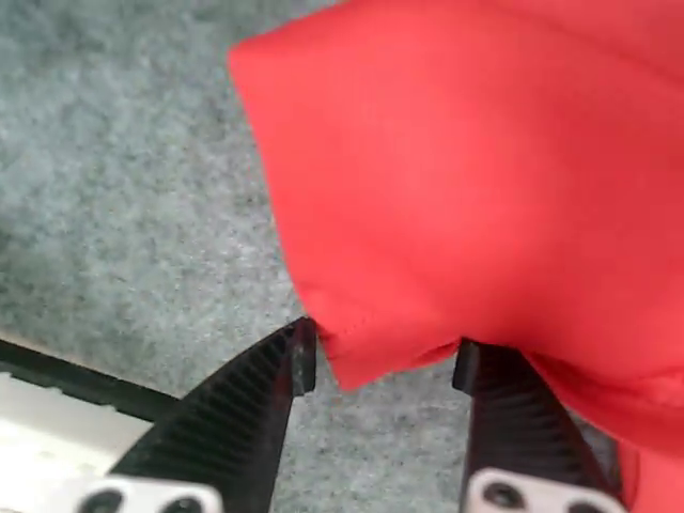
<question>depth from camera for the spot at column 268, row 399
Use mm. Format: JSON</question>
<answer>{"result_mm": 102}</answer>
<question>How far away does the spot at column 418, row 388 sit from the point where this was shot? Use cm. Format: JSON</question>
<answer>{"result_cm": 14.2}</answer>
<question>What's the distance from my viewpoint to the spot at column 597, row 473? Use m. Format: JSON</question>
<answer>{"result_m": 0.081}</answer>
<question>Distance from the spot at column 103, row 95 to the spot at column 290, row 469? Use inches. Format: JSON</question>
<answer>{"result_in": 4.8}</answer>
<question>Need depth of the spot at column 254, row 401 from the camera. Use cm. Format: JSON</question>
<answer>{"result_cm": 10.0}</answer>
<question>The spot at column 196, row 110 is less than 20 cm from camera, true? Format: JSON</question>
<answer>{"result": true}</answer>
